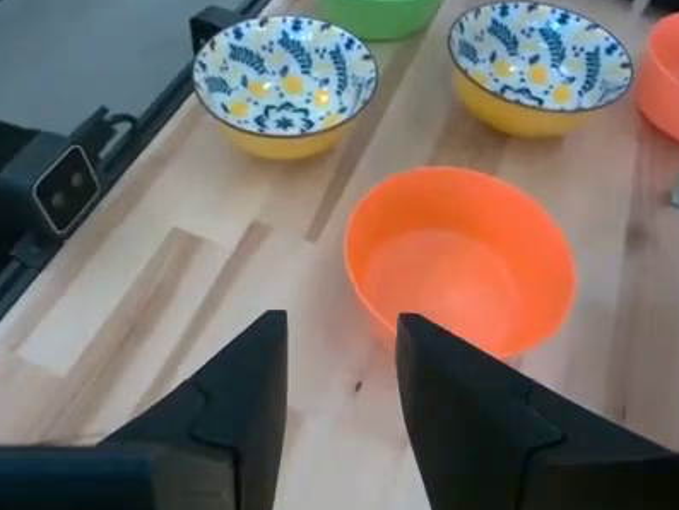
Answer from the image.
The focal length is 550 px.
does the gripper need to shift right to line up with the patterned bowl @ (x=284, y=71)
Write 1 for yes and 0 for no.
0

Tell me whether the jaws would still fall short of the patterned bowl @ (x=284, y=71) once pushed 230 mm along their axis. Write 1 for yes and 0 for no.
1

